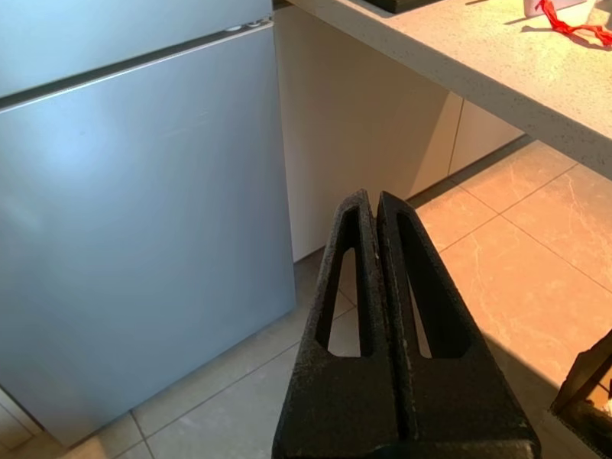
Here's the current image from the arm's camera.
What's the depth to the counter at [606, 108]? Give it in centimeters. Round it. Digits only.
47
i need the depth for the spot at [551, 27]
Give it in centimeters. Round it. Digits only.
60
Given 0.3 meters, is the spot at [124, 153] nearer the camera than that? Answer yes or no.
No
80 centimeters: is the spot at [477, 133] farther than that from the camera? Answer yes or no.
Yes
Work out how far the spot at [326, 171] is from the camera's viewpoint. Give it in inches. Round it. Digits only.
47
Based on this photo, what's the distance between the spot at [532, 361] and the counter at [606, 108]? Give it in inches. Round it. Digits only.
35
